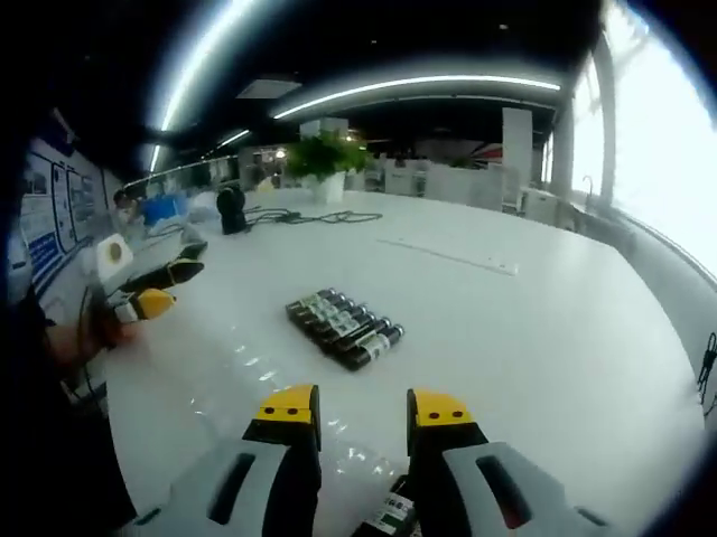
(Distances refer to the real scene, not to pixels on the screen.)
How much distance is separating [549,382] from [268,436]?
24.1 cm

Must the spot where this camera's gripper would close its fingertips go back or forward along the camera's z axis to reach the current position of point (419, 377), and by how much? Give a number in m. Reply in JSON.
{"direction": "forward", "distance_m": 0.068}

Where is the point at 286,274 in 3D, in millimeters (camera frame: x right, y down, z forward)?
(-143, -3, 380)

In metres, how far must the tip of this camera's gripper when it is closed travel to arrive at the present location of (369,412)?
0.065

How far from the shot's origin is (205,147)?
13.333ft

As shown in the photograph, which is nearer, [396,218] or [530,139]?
[396,218]

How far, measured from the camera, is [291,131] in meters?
4.584

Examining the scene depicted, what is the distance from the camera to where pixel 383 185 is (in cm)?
474.9

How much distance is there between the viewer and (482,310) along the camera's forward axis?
0.929ft

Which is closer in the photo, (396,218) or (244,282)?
(244,282)

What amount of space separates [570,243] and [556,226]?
2.021m

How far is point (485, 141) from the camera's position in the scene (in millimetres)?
3974

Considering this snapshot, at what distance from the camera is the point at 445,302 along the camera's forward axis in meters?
0.303

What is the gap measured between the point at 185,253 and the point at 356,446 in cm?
58.9

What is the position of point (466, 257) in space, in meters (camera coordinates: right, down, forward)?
(0.184, -0.036, 0.435)

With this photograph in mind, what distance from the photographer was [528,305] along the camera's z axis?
28.6cm

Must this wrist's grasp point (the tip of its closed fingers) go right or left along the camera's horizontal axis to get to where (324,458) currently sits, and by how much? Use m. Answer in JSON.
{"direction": "left", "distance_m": 0.044}

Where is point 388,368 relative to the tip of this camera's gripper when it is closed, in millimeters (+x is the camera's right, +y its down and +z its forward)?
(4, 29, 79)

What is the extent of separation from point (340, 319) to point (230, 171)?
6.164m

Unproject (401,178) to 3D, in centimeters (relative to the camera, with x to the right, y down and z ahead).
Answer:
(58.6, -193.1, 435.9)

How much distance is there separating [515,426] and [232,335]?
0.998 feet

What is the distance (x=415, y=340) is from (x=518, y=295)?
0.192 m

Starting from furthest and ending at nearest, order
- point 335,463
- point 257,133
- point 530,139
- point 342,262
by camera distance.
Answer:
point 257,133
point 530,139
point 342,262
point 335,463

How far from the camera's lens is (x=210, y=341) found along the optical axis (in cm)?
22.5

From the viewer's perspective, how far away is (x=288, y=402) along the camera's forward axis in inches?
3.37

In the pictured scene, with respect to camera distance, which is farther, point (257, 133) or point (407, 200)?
point (257, 133)

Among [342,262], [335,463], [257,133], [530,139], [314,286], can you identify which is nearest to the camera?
[335,463]
